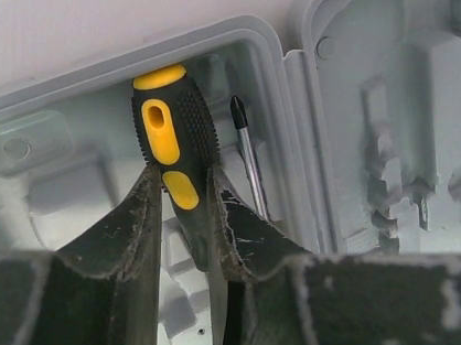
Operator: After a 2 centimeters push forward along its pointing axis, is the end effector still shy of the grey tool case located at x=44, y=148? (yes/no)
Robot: No
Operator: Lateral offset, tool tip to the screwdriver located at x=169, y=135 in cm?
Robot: It's 0.4 centimeters left.
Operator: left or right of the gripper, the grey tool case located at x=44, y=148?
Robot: From what I can see, left.
